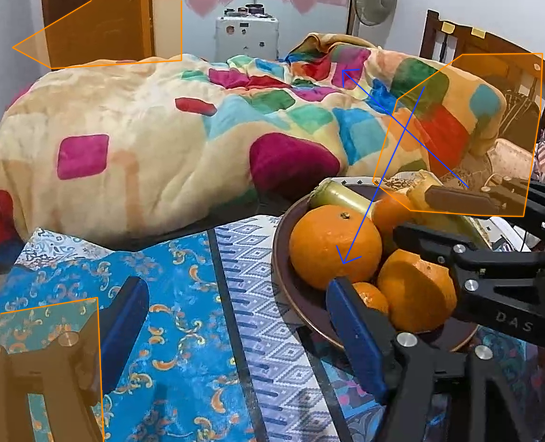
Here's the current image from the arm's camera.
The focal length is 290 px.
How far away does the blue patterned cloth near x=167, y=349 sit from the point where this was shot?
17.0 cm
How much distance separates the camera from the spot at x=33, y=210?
36.3 cm
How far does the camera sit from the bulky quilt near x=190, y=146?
42.7 cm
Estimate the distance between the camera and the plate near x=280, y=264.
21.4 cm
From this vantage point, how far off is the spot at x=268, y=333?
18.9 cm
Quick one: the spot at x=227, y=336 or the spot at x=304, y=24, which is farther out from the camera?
the spot at x=304, y=24
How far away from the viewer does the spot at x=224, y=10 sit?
150.9 cm
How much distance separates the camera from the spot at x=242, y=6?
152.7 cm
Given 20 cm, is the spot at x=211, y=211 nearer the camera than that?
no
